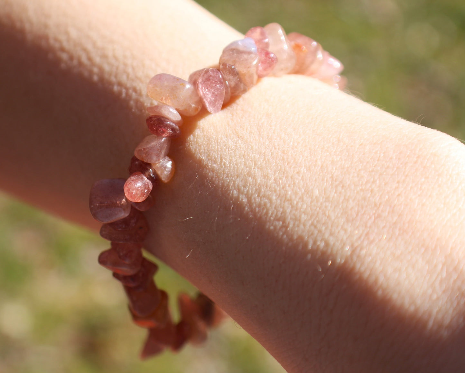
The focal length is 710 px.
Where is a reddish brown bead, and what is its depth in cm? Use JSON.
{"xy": [192, 319], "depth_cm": 16.2}
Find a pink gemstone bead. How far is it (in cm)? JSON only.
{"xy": [175, 93], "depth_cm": 12.8}
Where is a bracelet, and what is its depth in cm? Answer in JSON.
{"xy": [161, 167], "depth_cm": 12.7}
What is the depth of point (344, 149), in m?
0.122
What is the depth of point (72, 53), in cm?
13.7
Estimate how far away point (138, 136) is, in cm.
13.3
